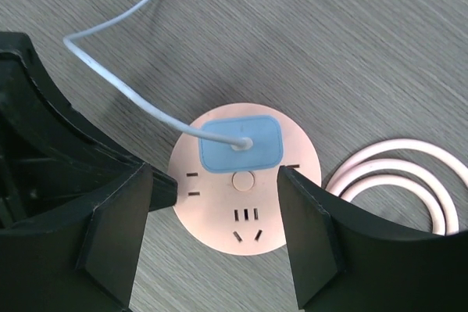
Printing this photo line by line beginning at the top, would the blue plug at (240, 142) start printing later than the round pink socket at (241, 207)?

no

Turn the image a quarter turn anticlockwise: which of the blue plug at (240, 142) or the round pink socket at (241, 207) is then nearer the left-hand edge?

the blue plug

